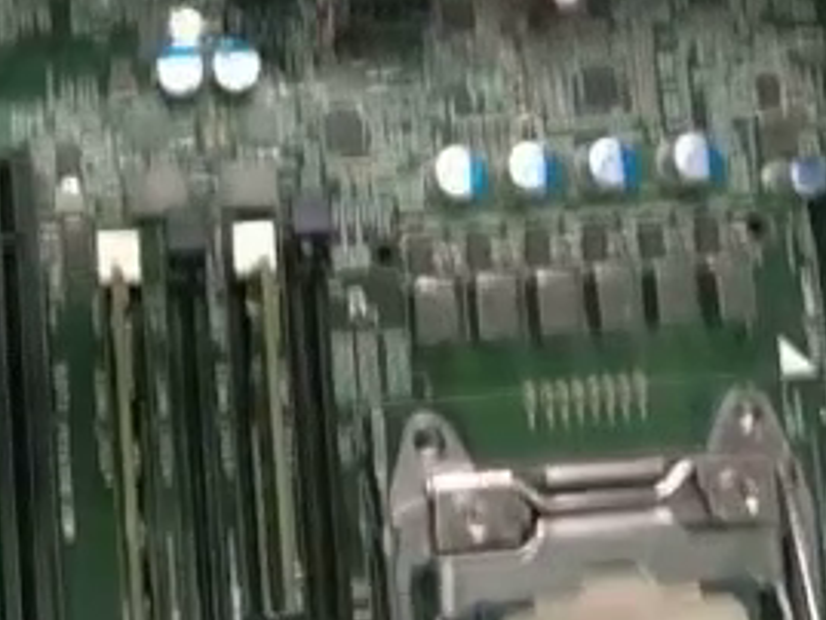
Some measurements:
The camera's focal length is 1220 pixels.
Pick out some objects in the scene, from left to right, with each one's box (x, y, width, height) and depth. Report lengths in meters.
blue silver capacitor: [430, 144, 58, 59], 0.203 m
blue silver capacitor: [583, 135, 59, 58], 0.205 m
blue silver capacitor: [660, 129, 65, 58], 0.206 m

